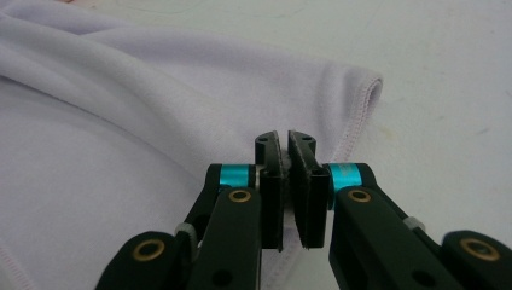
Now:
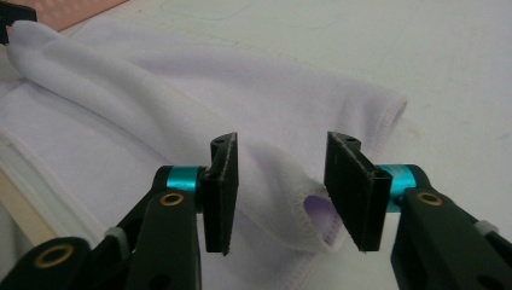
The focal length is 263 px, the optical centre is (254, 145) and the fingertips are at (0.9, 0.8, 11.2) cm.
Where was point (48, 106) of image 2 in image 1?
out of view
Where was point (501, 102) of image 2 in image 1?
[480, 91]
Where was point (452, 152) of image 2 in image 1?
[427, 153]
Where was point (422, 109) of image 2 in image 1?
[394, 104]
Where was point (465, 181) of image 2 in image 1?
[441, 187]
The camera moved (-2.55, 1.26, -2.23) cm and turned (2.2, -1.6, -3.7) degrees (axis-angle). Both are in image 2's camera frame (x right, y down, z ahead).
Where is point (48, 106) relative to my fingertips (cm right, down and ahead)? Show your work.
In image 1: out of view, so can't triangulate
Estimated depth ≈ 26.0 cm
Right of the camera ≈ -20.6 cm
Down from the camera ≈ -3.9 cm
Offset = (right, down, depth) - fingertips = (-20.6, -3.9, 26.0) - (0.9, 0.8, 11.2) = (-21.5, -4.7, 14.8) cm
Would closing now pinch that exact spot? no
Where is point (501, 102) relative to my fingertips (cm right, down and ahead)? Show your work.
In image 1: (480, 91)
Lens distortion: small
Corrected for the turn = (480, 91) rotated by (-2.2, 1.6, 3.7) degrees = (494, 115)
Parallax in y = 115 - 102 = 13 px
Pixels from centre = 115 - 145 = -30 px
Depth = (focal length × move down - pixels from centre × move ahead) / parallax = (263 × 1.26 - (-30) × (-2.23)) / 13 = (331.38 - 66.9) / 13 = 264.48 / 13 = 20.3 cm
Right of the camera ≈ 19.2 cm
Down from the camera ≈ -3.4 cm
Offset = (right, down, depth) - fingertips = (19.2, -3.4, 20.3) - (0.9, 0.8, 11.2) = (18.3, -4.2, 9.1) cm
Would closing now pinch that exact spot? no
